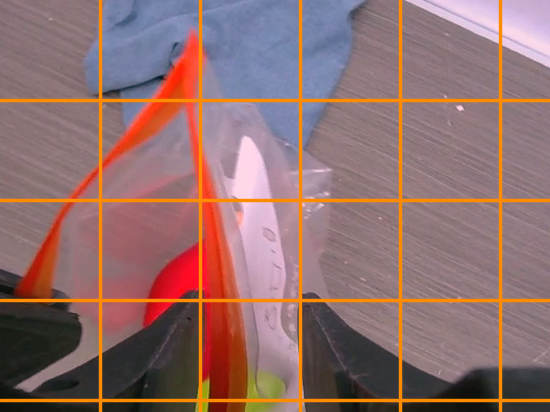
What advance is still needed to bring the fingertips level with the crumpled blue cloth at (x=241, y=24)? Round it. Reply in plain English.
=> I'd say 0.38 m.
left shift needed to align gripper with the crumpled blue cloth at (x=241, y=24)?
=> Yes
